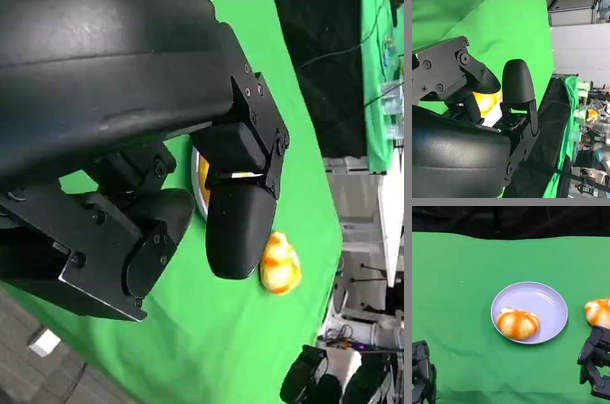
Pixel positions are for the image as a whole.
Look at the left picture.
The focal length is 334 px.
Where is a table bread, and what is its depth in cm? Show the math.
Location: (279, 262)
Endpoints: (280, 232), (280, 295)
Apparent size = 295 − 232 = 63 px
Physical size ≈ 10.2 cm
Depth = focal length × physical size / apparent size = 334 × 10.2 / 63 = 54.1 cm
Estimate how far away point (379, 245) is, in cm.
139.3
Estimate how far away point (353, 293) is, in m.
2.596
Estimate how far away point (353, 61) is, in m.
0.942
